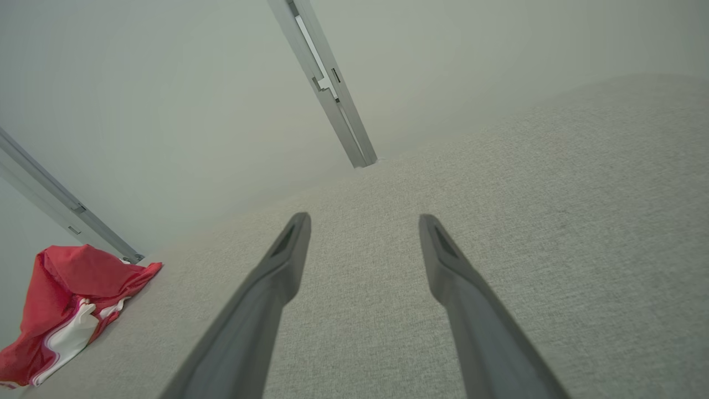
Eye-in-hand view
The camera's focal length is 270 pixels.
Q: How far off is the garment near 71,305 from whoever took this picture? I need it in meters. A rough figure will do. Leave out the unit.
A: 0.41
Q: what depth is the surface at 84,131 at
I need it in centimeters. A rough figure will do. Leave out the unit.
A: 79
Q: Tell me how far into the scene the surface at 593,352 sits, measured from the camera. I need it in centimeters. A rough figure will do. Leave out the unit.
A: 15
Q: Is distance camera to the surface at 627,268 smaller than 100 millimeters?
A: No.
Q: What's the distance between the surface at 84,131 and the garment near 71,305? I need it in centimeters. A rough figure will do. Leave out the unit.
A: 65
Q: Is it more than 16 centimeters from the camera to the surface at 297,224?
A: No.
